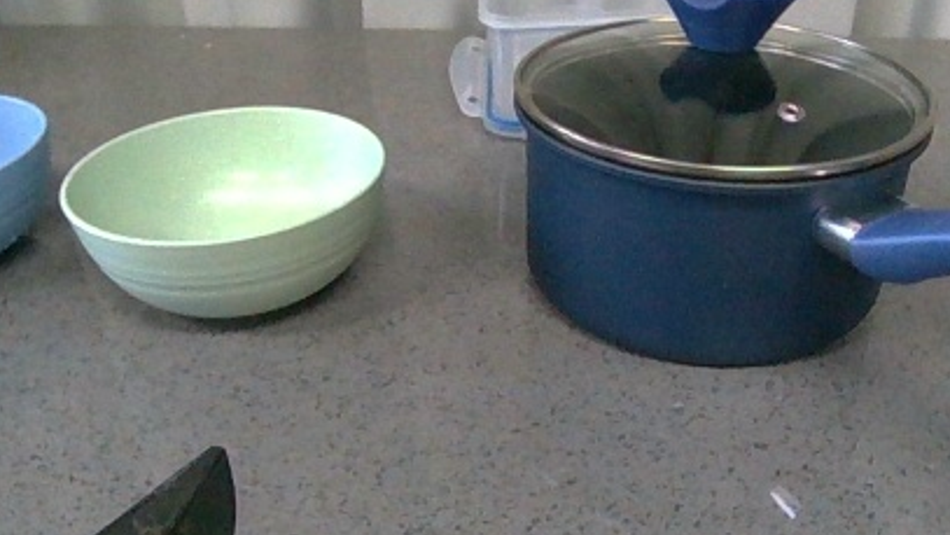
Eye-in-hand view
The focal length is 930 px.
Operator: How far does the arm still need to advance before the fingertips are even with the navy lidded saucepan at (720, 185)?
Robot: 21.5cm
Operator: how far sideways is the navy lidded saucepan at (720, 185) from the tool tip
Robot: 6.0cm to the right
